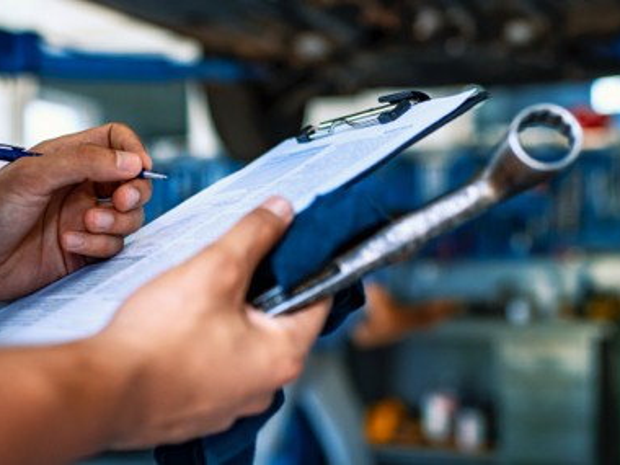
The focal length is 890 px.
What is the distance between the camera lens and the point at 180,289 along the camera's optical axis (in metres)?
0.55

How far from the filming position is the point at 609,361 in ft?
19.0

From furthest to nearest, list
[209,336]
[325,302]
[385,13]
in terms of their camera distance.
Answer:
[385,13]
[325,302]
[209,336]

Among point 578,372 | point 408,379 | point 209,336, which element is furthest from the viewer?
point 408,379

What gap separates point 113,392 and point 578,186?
5.84m

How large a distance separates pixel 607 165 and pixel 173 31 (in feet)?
12.6

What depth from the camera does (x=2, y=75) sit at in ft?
8.57

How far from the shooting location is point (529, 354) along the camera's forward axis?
5.67 meters

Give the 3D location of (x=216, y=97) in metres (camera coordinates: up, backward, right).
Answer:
(0.53, -3.53, -0.37)

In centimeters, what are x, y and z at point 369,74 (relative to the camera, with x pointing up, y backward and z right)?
(56, -313, 21)

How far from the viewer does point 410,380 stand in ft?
22.0

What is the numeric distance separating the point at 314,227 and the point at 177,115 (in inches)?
145

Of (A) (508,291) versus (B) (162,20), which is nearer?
(B) (162,20)

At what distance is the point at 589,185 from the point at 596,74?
311cm

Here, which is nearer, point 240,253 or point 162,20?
point 240,253

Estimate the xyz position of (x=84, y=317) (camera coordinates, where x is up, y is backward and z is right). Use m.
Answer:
(-0.06, -0.60, -0.15)

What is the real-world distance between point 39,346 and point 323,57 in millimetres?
2628

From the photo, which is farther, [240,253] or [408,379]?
[408,379]

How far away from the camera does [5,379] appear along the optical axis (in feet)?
1.47

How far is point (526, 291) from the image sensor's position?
20.9ft

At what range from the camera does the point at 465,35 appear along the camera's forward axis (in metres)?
2.79

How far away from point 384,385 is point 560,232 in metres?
1.77

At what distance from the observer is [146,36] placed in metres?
5.91
